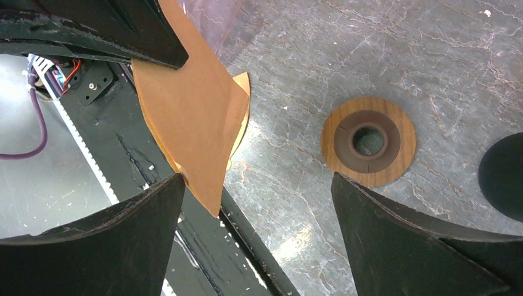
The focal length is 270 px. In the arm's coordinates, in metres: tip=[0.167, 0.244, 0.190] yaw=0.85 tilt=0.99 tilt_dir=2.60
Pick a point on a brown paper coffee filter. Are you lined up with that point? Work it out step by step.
Brown paper coffee filter: pixel (193, 98)
Going straight down, the gripper lands at: (296, 175)
Gap right in the picture ≈ -0.046 m
Gap up in the picture ≈ 0.052 m
Picture right, in the arm's axes = (cos(yaw), sin(yaw)) = (cos(0.85), sin(0.85)) = (0.660, 0.751)
Picture up, in the arm's axes = (-sin(yaw), cos(yaw)) = (-0.751, 0.660)
Move = gap right × picture right + gap up × picture up = -0.046 × (0.660, 0.751) + 0.052 × (-0.751, 0.660) = (-0.069, 0.000) m
New position = tip + move = (0.167, 0.244) + (-0.069, 0.000) = (0.098, 0.244) m
Distance to move = √((-0.069)² + 0.000²) = 0.069 m
Lined up (within 0.02 m)? 0.069 ≥ 0.02, so no
